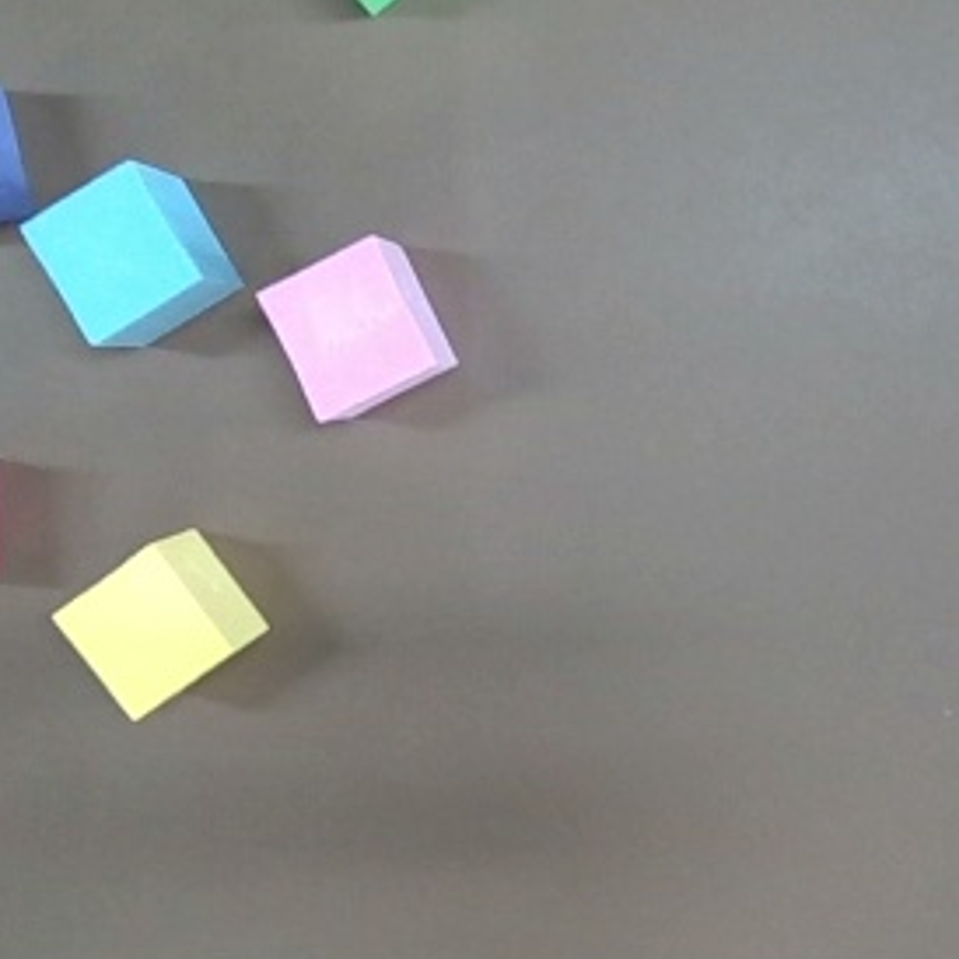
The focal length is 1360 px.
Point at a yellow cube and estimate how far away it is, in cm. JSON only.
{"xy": [166, 614], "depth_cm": 62.5}
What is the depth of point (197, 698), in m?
0.70
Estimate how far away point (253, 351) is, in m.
0.66
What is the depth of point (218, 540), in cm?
68.1
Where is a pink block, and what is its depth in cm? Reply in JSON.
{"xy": [355, 323], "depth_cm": 60.1}
